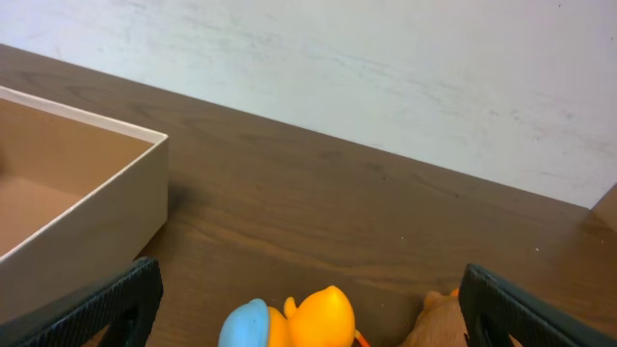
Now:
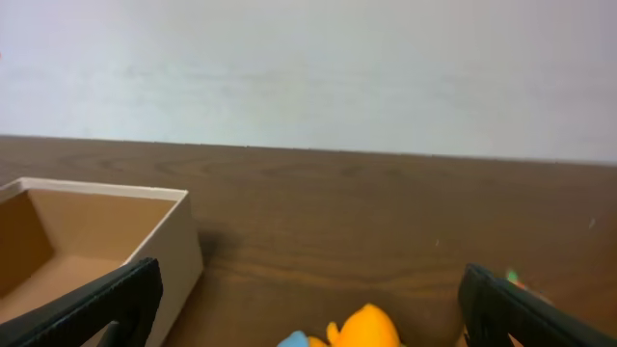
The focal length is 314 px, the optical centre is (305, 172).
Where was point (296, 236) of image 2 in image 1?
[267, 207]
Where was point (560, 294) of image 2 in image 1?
hidden
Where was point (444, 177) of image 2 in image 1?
[419, 181]
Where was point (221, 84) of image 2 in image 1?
[218, 36]
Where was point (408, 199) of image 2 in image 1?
[382, 194]
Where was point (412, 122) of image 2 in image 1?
[400, 122]
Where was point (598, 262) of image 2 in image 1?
[538, 285]
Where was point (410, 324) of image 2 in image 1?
[364, 311]
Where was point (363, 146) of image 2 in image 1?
[348, 135]
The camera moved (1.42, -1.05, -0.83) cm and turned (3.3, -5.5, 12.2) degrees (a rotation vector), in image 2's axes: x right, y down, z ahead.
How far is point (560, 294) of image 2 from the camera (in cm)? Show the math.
Match in image 1: hidden, so can't triangulate
Estimated depth ≈ 31.5 cm
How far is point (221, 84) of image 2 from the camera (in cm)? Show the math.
Match in image 1: (218, 36)
Lens distortion: small
With the camera's turn undone = (218, 36) rotated by (-3.3, 5.5, -12.2) degrees = (228, 77)
Disparity in x = 228 - 221 = 7 px, too small to triangulate
Estimated depth ≈ 57.9 cm
